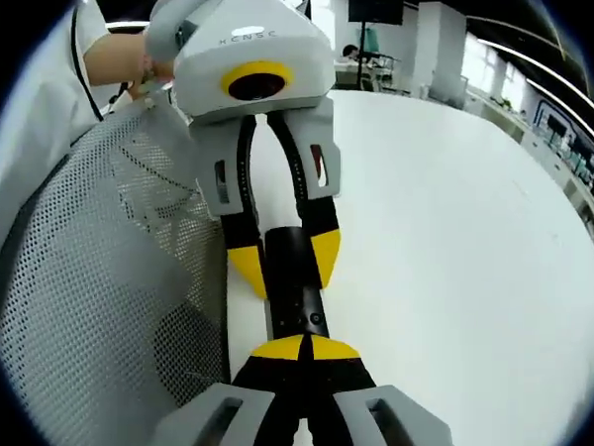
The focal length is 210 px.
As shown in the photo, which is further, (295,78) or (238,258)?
(238,258)

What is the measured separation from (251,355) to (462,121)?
2.775 feet

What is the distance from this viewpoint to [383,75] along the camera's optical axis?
1.476 m

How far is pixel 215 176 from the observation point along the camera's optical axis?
12.2 centimetres

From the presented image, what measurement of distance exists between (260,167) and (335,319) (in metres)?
0.214

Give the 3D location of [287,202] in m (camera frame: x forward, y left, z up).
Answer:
(0.228, 0.010, 0.022)

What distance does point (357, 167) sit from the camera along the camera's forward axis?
270mm

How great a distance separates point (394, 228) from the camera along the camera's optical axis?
19.8cm

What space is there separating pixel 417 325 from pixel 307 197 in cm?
13.1

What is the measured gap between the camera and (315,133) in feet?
0.376

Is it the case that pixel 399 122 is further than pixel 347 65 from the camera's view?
No

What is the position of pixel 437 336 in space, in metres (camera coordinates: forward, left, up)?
(0.122, -0.113, -0.090)

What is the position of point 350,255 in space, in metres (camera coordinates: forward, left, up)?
(0.180, -0.048, -0.029)

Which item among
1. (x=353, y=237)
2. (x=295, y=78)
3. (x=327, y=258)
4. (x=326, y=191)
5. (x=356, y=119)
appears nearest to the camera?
(x=295, y=78)

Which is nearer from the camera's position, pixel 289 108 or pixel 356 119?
pixel 289 108

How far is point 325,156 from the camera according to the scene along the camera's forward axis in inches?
4.71

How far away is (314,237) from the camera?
0.464 ft

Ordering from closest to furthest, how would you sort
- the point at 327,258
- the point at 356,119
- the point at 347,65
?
the point at 327,258
the point at 356,119
the point at 347,65

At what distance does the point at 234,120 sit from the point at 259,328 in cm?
14.2

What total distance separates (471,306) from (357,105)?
521 mm

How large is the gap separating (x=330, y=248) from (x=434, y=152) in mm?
322

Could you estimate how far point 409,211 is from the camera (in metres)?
0.212

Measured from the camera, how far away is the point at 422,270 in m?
0.164
